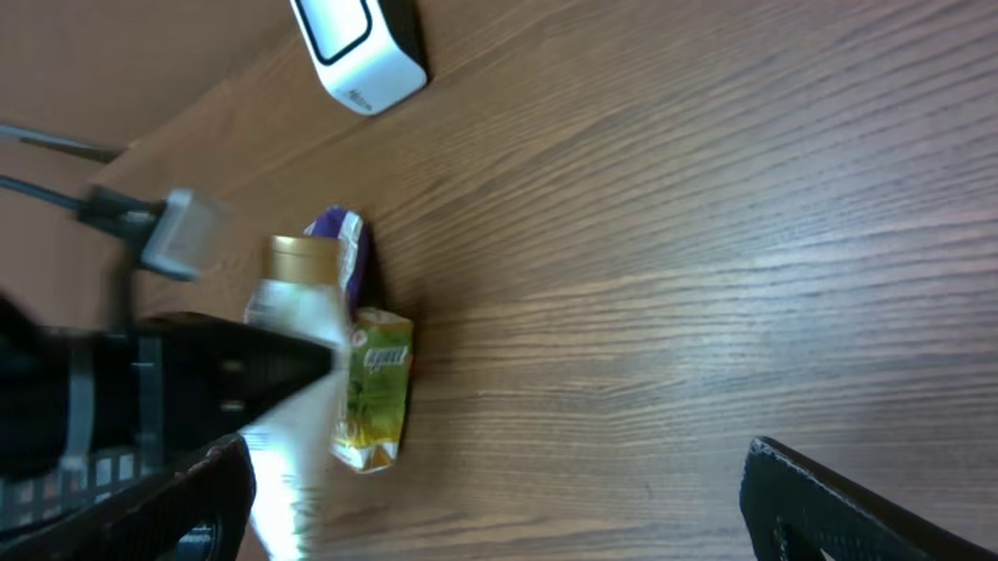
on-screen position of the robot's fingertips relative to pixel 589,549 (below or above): above
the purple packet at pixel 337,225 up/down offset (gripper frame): down by 8 cm
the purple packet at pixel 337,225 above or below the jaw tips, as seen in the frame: above
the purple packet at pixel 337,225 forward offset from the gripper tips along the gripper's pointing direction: 37 cm
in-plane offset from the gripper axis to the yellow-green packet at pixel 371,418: left by 11 cm / down by 21 cm
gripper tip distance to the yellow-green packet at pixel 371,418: 36 cm
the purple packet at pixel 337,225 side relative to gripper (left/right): left
